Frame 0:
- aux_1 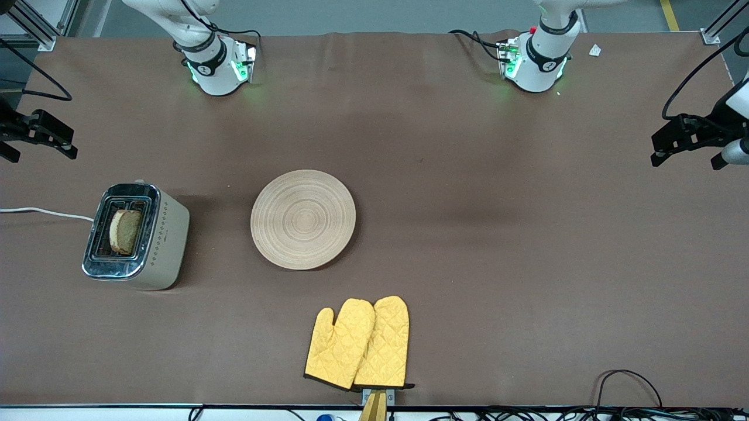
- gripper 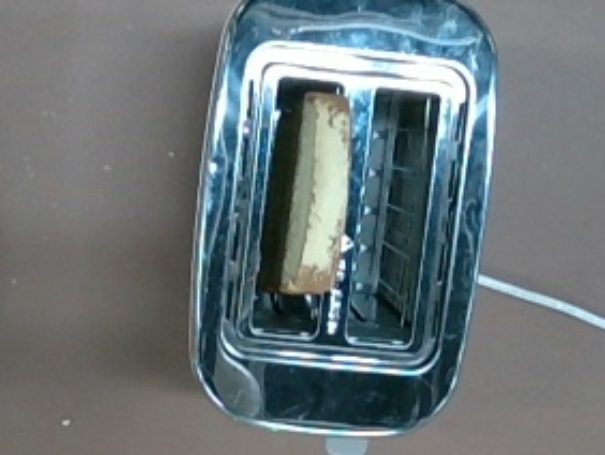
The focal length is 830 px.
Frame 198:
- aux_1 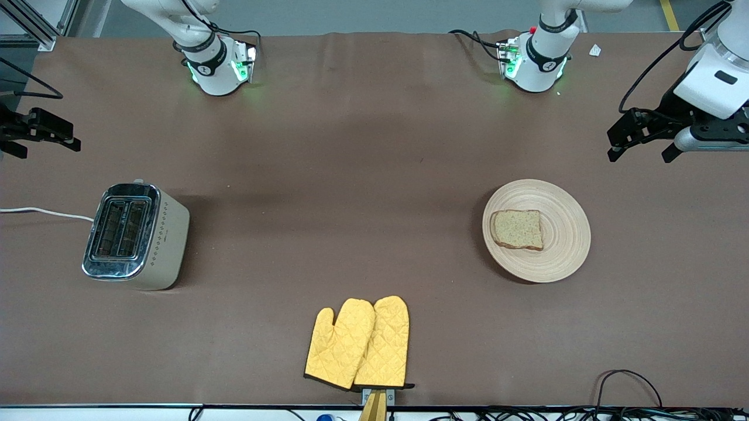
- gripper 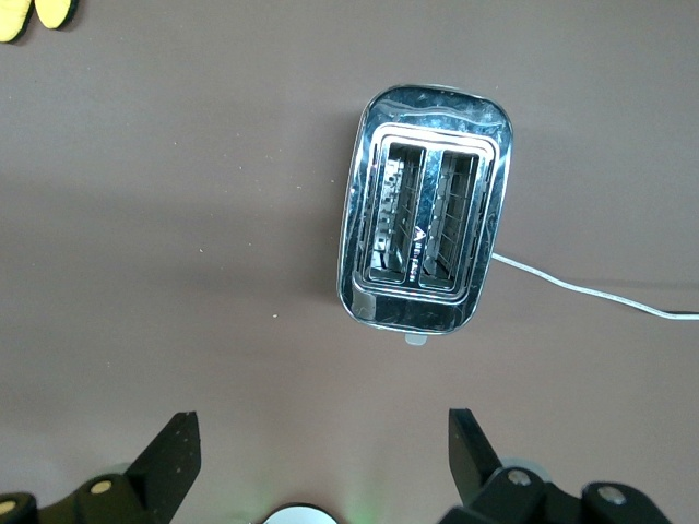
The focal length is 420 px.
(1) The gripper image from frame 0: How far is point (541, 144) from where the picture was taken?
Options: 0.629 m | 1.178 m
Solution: 0.629 m
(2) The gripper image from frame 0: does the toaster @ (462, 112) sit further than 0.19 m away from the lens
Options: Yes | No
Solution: Yes
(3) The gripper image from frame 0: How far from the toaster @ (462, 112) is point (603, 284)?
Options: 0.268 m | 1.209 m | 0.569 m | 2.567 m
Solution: 0.268 m
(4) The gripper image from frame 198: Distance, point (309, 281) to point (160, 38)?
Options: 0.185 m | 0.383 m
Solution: 0.383 m
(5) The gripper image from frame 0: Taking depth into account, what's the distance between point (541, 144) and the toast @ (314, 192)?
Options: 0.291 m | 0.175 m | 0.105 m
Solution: 0.291 m
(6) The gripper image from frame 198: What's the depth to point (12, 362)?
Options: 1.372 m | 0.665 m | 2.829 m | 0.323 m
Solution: 0.665 m
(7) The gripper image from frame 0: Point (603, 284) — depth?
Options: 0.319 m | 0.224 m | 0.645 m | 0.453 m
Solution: 0.645 m
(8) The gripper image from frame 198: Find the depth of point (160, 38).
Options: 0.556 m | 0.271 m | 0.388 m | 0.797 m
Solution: 0.556 m
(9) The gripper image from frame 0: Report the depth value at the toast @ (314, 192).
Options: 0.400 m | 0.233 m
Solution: 0.400 m
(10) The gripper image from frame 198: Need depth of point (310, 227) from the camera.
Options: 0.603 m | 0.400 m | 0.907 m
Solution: 0.603 m
